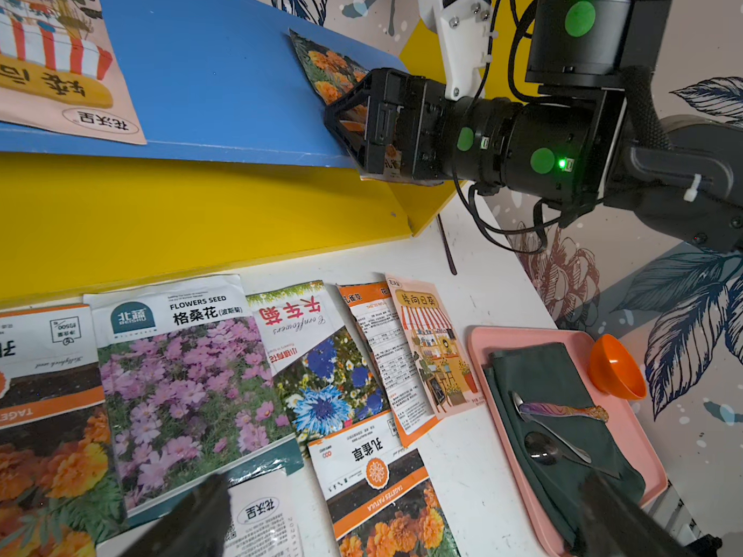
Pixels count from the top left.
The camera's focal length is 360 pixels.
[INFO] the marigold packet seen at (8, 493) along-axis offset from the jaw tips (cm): 7
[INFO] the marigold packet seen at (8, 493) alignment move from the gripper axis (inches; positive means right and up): -9, -4
